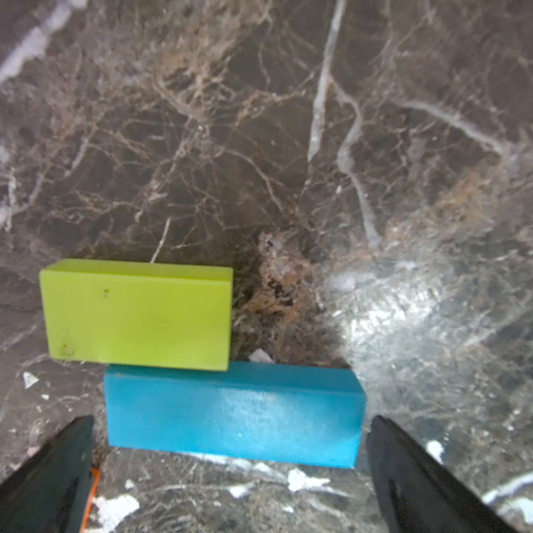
- nearest fingertip candidate the teal blue block located at <285, 413> vs the lime green block located at <128, 313>: the teal blue block
